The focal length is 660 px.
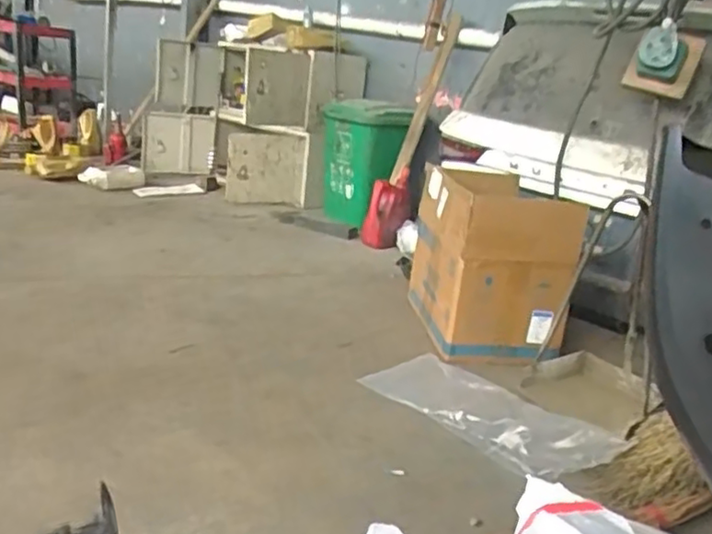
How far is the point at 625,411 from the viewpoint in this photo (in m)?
1.641

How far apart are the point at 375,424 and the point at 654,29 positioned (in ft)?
4.587

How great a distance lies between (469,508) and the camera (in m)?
1.225

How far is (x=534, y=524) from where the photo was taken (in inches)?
36.45

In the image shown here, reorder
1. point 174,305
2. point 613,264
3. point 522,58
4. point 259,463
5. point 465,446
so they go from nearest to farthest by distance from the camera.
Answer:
point 259,463 → point 465,446 → point 174,305 → point 613,264 → point 522,58

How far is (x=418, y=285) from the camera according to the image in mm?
2120

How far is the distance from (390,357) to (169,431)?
70.4cm

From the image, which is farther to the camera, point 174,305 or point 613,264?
point 613,264

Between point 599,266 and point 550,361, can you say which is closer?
point 550,361

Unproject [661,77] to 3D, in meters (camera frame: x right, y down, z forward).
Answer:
(0.888, -0.549, 1.920)

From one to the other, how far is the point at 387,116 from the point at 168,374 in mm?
1651

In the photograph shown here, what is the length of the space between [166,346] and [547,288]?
102.0cm

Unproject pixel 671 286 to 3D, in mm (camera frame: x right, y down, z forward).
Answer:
(286, 18, 598)

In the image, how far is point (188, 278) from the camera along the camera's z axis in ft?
7.202

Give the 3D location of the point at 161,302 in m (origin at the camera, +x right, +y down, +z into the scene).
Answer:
(-0.581, 0.106, 1.975)

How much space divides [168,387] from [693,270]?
1253mm

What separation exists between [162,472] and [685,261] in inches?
38.99

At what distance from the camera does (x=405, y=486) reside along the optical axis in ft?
4.174

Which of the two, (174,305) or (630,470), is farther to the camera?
(174,305)

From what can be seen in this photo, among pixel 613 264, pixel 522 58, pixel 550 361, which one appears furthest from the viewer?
pixel 522 58

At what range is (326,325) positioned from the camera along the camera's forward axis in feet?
6.591

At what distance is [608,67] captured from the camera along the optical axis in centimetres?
219.1

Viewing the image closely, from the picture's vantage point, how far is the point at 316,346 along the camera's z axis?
1.877 metres
